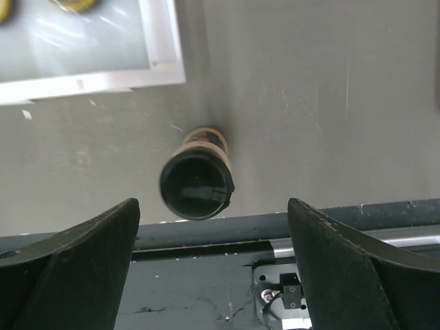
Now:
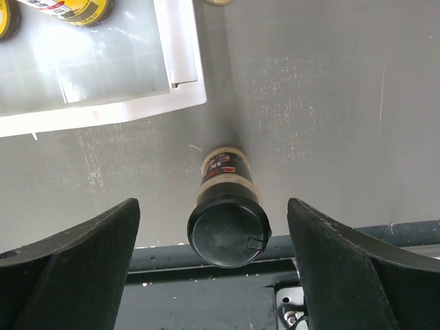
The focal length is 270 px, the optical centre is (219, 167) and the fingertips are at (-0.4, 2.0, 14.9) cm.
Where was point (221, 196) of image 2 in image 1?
[190, 152]
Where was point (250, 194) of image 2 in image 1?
[219, 156]
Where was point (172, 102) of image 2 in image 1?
[153, 78]
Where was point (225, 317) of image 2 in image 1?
[205, 297]
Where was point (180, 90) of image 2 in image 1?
[160, 68]
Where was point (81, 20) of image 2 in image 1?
[72, 4]
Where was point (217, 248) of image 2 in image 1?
[184, 200]
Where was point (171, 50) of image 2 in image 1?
[152, 32]
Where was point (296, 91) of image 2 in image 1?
[269, 77]
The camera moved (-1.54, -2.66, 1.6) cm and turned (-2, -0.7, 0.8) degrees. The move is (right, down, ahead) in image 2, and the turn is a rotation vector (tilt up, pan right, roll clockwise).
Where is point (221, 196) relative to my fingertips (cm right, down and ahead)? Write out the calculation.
Match in image 1: (190, 152)
Lens distortion: small
With the camera's turn undone = (190, 152) rotated by (2, 0.7, -0.8) degrees = (193, 143)
Disparity in y = 143 - 196 = -53 px
Pixels from centre = 143 - 167 = -24 px
Depth = (focal length * move down - pixels from centre * move ahead) / disparity = (270 * (-2.66) - (-24) * 1.6) / (-53) = (-718.2 - (-38.4)) / (-53) = -679.8 / (-53) = 12.8 cm
Right of the camera = (x - centre x) * depth / focal length = (221 - 219) * 12.8 / 270 = 0.1 cm
Down from the camera = (y - centre y) * depth / focal length = (196 - 167) * 12.8 / 270 = 1.4 cm
Offset = (right, down, depth) - fingertips = (0.1, 1.4, 12.8) - (-0.4, 2.0, 14.9) = (0.5, -0.6, -2.1) cm
Would the fingertips close on that exact spot? no
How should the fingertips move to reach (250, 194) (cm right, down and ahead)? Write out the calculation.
Match in image 1: (219, 156)
Lens distortion: small
With the camera's turn undone = (219, 156) rotated by (2, 0.7, -0.8) degrees = (222, 147)
Disparity in y = 147 - 194 = -47 px
Pixels from centre = 147 - 167 = -20 px
Depth = (focal length * move down - pixels from centre * move ahead) / disparity = (270 * (-2.66) - (-20) * 1.6) / (-47) = (-718.2 - (-32)) / (-47) = -686.2 / (-47) = 14.6 cm
Right of the camera = (x - centre x) * depth / focal length = (250 - 219) * 14.6 / 270 = 1.7 cm
Down from the camera = (y - centre y) * depth / focal length = (194 - 167) * 14.6 / 270 = 1.5 cm
Offset = (right, down, depth) - fingertips = (1.7, 1.5, 14.6) - (-0.4, 2.0, 14.9) = (2.1, -0.5, -0.3) cm
Would the fingertips close on that exact spot? maybe
